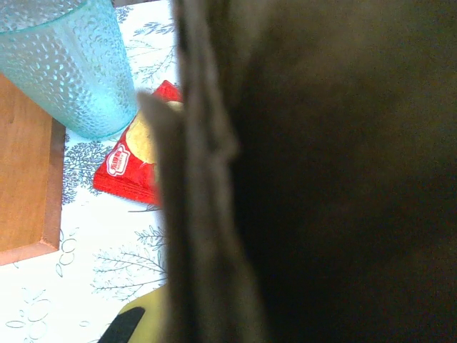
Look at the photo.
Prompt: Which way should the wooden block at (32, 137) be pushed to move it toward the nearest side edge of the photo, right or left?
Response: Left

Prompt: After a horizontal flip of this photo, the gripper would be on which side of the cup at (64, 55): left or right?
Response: Left

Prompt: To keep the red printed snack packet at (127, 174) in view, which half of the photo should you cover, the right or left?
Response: Right

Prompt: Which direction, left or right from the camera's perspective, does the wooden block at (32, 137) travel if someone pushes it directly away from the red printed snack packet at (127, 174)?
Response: Left

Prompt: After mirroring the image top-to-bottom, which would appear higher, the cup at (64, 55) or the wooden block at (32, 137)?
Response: The wooden block

